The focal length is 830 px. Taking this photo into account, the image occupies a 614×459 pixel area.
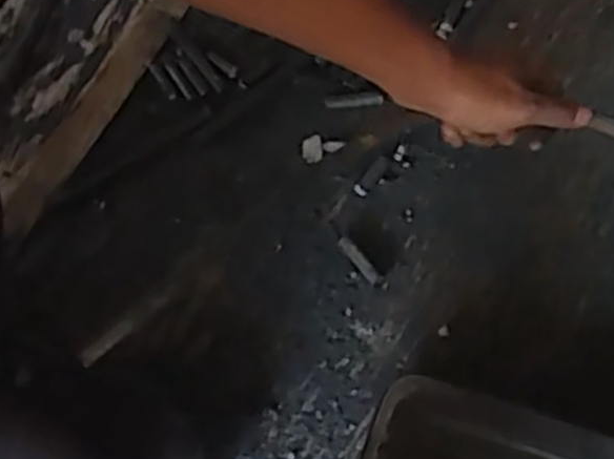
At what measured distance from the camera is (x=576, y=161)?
0.678 meters

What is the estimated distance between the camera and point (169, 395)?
586mm

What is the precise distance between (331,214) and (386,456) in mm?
225

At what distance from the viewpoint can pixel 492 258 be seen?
64.7 centimetres

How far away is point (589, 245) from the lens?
646mm

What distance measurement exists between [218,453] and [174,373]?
0.232ft

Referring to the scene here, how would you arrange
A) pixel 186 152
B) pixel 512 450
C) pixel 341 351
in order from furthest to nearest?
pixel 186 152 → pixel 341 351 → pixel 512 450

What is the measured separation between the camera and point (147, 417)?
0.567m

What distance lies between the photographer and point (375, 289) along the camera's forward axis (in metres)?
0.637

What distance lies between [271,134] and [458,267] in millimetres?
195

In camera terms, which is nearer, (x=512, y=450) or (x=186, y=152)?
(x=512, y=450)

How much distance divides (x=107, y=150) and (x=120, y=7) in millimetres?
167

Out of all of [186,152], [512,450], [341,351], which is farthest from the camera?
[186,152]

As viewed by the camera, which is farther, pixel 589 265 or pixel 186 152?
pixel 186 152

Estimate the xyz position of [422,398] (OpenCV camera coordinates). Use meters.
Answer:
(0.074, 0.108, 0.525)

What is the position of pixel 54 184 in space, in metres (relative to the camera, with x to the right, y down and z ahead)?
(-0.210, -0.037, 0.709)

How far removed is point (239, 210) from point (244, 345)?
116 mm

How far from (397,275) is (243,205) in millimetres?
139

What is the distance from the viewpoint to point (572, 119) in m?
0.555

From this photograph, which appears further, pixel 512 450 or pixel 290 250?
pixel 290 250

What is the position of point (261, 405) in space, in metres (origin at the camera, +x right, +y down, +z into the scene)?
(-0.033, 0.127, 0.597)

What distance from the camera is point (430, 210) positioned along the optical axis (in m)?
0.669

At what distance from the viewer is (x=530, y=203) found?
0.668 metres
